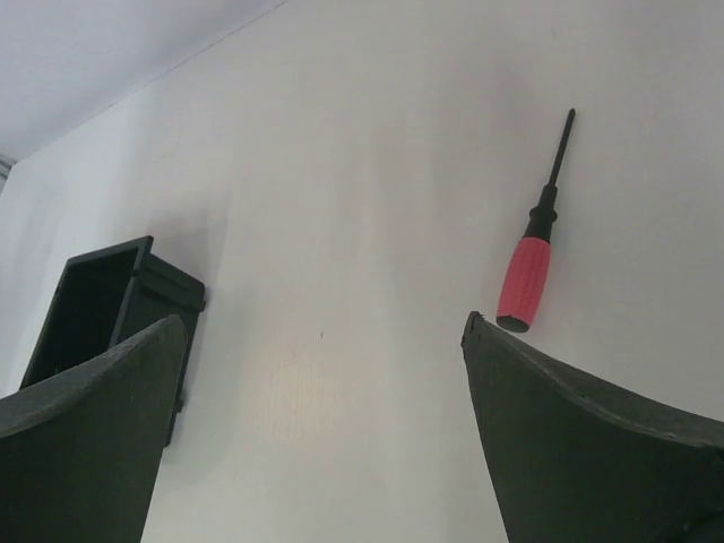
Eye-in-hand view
Operator: What is the distance between the spot at <169, 343> and the screwdriver @ <525, 281>, measured point to point? No need to be exact. Answer in a sentence.
Robot: From the spot at <169, 343> to the screwdriver @ <525, 281> it is 217 mm.
Operator: Distance from the spot at <156, 190> to the spot at <215, 223>? No need to be exact. Answer in a sentence.
Robot: The straight-line distance between the spot at <215, 223> and the spot at <156, 190> is 143 mm.
Operator: Work out how far the screwdriver @ <525, 281> is from the camera's viewpoint. No need to be exact. Answer in a sentence.
Robot: Looking through the camera, the screwdriver @ <525, 281> is about 289 mm away.
Operator: Tell me the distance from the camera to the spot at <571, 187>. No need to be exact. Answer in a sentence.
Robot: The distance between the camera and the spot at <571, 187> comes out to 315 mm.
Operator: Compute the depth of the spot at <25, 139> in camera coordinates. No need to be exact. Answer in a sentence.
Robot: The distance from the camera to the spot at <25, 139> is 830 mm.
